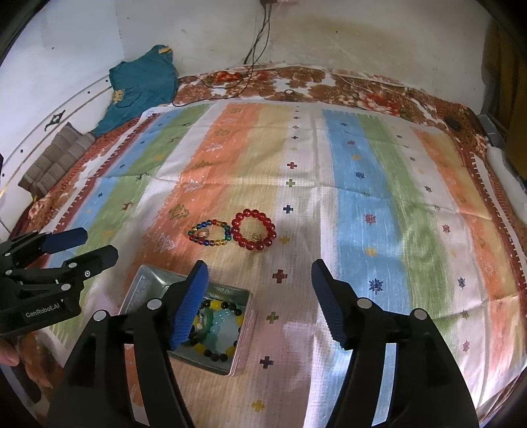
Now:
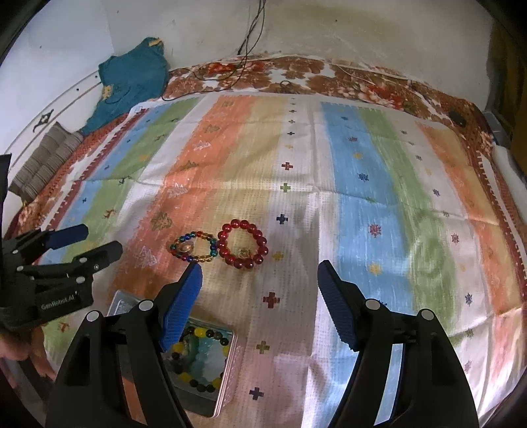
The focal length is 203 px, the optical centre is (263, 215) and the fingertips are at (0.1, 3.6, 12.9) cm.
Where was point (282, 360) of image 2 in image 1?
[290, 328]
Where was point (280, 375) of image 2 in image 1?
[289, 341]
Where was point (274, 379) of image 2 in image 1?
[283, 345]
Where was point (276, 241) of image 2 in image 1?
[283, 227]
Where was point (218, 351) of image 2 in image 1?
[232, 321]
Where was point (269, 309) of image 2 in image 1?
[277, 284]
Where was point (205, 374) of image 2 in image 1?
[219, 344]
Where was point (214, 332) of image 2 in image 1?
[229, 303]
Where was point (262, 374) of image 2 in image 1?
[272, 341]
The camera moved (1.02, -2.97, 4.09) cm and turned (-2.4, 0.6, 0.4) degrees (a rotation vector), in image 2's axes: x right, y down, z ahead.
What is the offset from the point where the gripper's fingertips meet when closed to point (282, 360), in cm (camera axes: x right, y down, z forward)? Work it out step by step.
Same point in image 1: (290, 328)
Lens distortion: too large to triangulate
Estimated depth: about 17.1 cm
Right of the camera: about 2.0 cm
Down from the camera: about 15.2 cm
From the fingertips = (right, down, depth) - fingertips = (2.0, 15.2, 17.1) - (0.1, 3.6, 12.9) = (1.9, 11.6, 4.2) cm
If I closed now, would that point be between the fingertips? no
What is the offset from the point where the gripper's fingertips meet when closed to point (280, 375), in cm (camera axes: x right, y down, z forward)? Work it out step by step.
Same point in image 1: (289, 341)
Lens distortion: too large to triangulate
Estimated depth: about 16.1 cm
Right of the camera: about 1.8 cm
Down from the camera: about 16.6 cm
From the fingertips = (right, down, depth) - fingertips = (1.8, 16.6, 16.1) - (0.1, 3.6, 12.9) = (1.7, 13.0, 3.2) cm
If I closed now, would that point be between the fingertips? no
